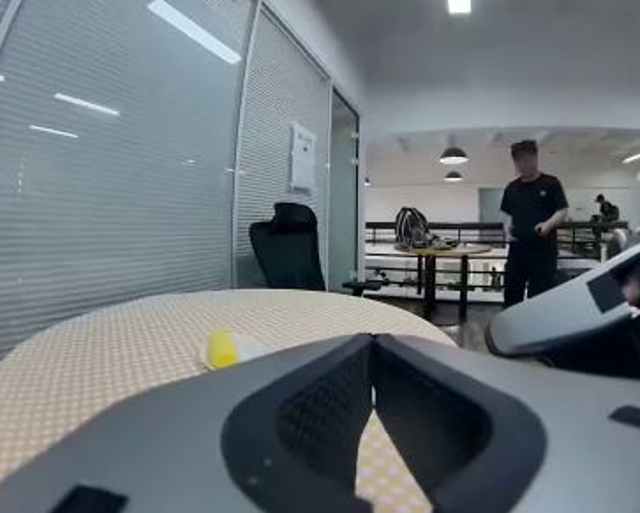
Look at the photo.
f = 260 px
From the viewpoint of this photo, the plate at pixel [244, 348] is 22.7 in away.
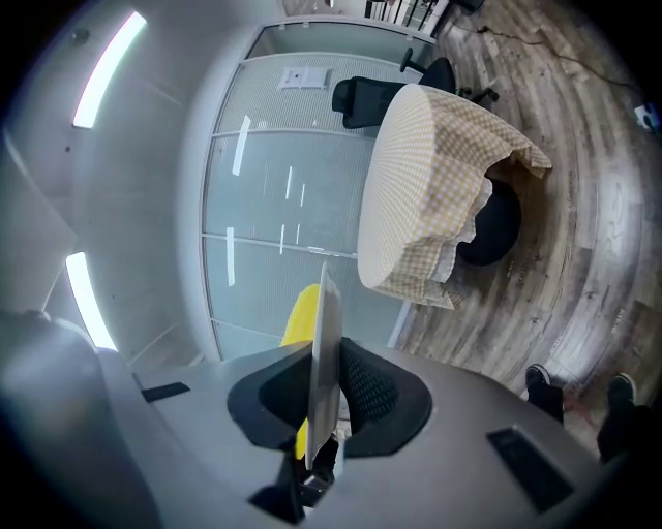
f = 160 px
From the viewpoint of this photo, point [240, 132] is 43.5 in away.
